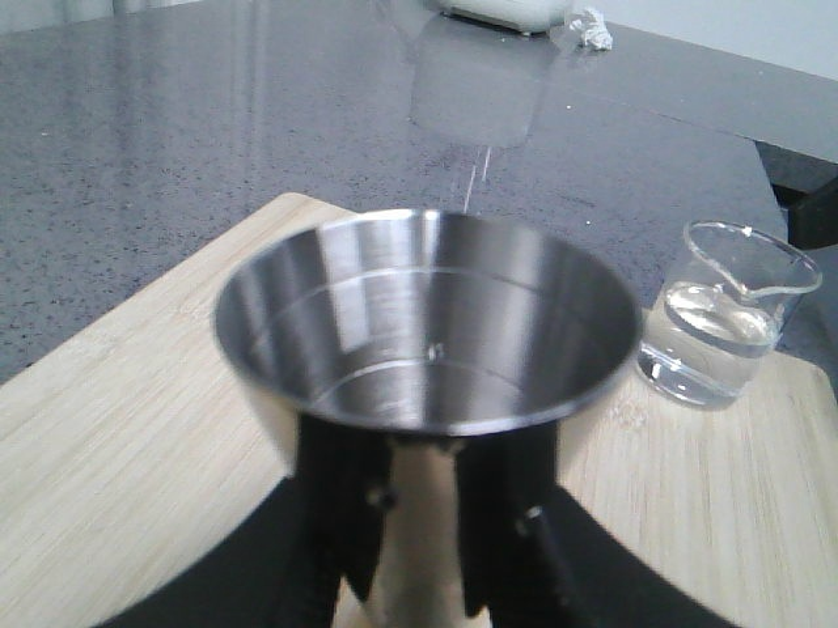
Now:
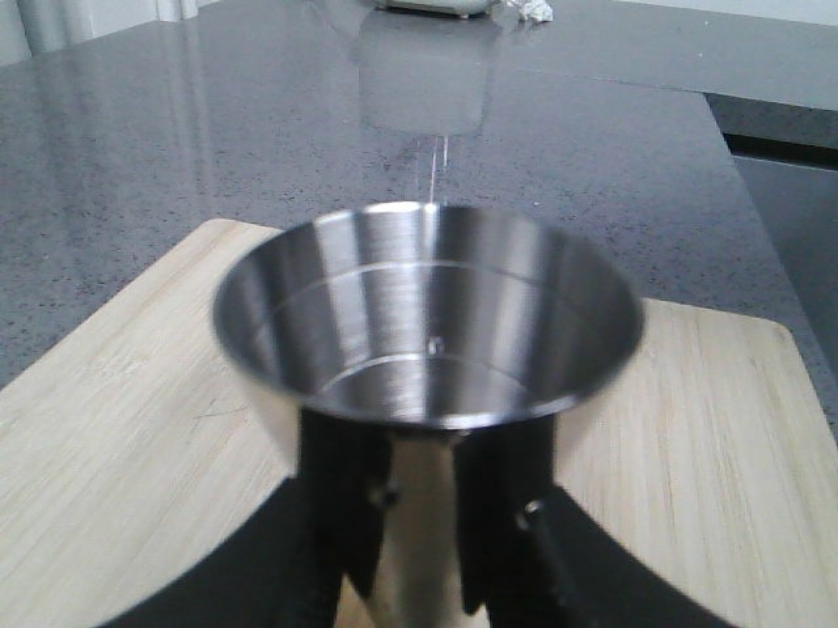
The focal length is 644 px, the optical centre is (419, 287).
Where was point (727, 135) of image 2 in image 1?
[774, 185]
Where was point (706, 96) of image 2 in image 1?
[756, 144]
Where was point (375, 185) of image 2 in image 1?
[437, 182]
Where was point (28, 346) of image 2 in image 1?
[113, 284]
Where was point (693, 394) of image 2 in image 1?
[733, 418]
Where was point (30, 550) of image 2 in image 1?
[127, 463]
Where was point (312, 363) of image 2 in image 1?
moved
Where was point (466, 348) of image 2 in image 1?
moved
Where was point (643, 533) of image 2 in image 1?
[682, 534]
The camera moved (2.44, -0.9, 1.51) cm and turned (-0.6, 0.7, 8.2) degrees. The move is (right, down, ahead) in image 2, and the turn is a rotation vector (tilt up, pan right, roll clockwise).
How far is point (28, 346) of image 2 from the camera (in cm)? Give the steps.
Match in image 1: (113, 284)
Lens distortion: small
Without the rotation = (113, 284) rotated by (0.6, -0.7, -8.2) degrees = (106, 322)
Parallax in x = 106 - 28 = 78 px
Pixels from centre = 106 - 419 = -313 px
Depth = (focal length * move right - pixels from centre * move ahead) / parallax = (644 * 2.44 - (-313) * 1.51) / 78 = (1571.36 - (-472.63)) / 78 = 2043.99 / 78 = 26.2 cm
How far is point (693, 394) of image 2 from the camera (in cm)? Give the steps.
Match in image 1: (733, 418)
Lens distortion: small
Without the rotation = (733, 418) rotated by (0.6, -0.7, -8.2) degrees = (738, 365)
Parallax in x = 738 - 693 = 45 px
Pixels from centre = 738 - 419 = 319 px
Depth = (focal length * move right - pixels from centre * move ahead) / parallax = (644 * 2.44 - 319 * 1.51) / 45 = (1571.36 - 481.69) / 45 = 1089.67 / 45 = 24.2 cm
